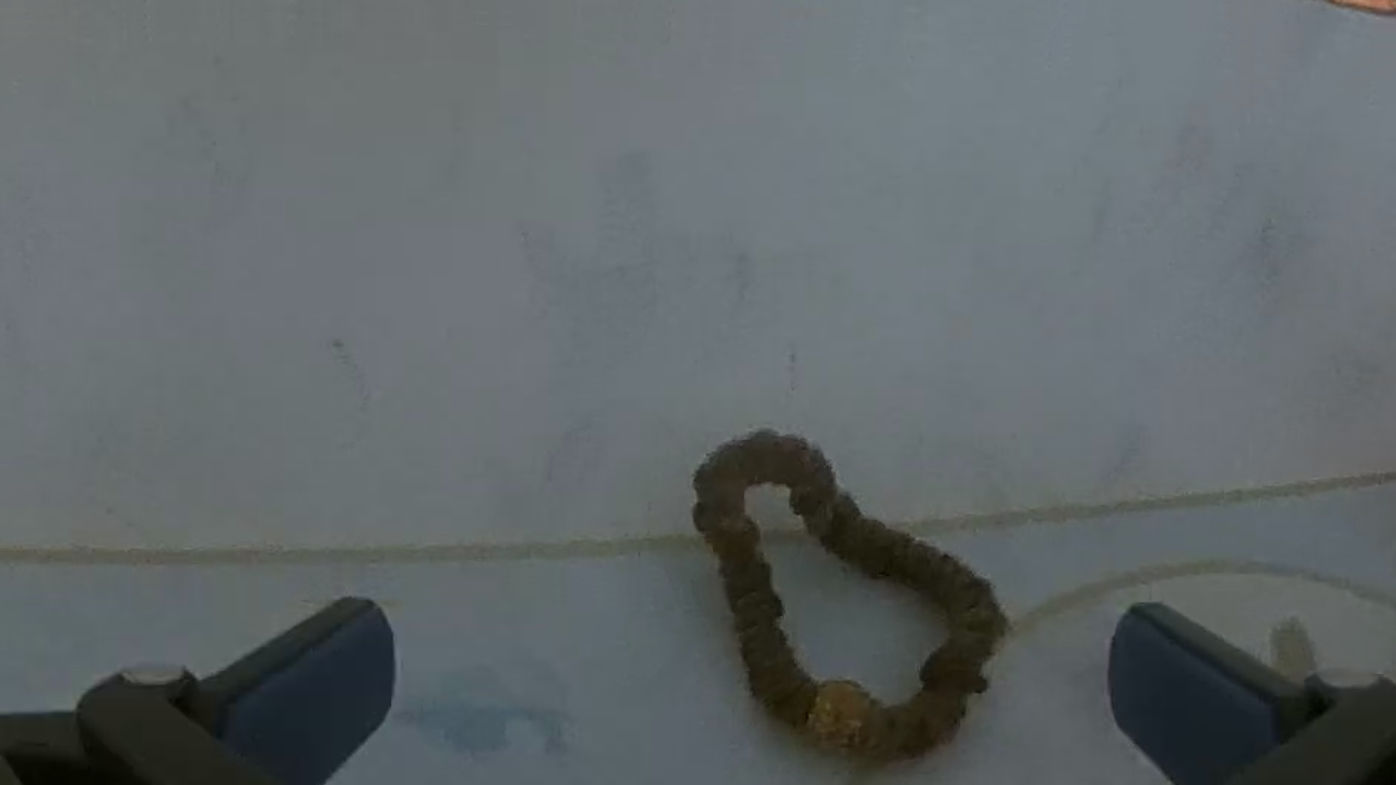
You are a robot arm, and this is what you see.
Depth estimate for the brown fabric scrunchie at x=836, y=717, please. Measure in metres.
0.221 m
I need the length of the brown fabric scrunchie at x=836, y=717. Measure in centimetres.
7.5 cm
